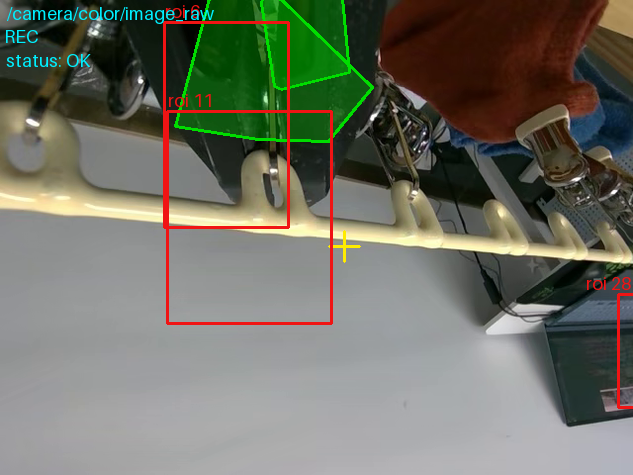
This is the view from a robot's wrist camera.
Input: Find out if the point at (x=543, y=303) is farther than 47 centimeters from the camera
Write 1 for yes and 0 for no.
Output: 1
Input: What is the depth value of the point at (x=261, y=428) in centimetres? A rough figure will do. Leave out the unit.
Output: 71
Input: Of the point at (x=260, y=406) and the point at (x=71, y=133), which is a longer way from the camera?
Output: point at (x=260, y=406)
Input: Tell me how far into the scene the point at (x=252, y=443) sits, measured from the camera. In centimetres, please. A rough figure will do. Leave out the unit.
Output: 69
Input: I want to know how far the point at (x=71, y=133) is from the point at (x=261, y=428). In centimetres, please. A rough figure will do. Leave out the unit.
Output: 74
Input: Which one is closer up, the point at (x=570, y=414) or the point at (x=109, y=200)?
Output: point at (x=109, y=200)
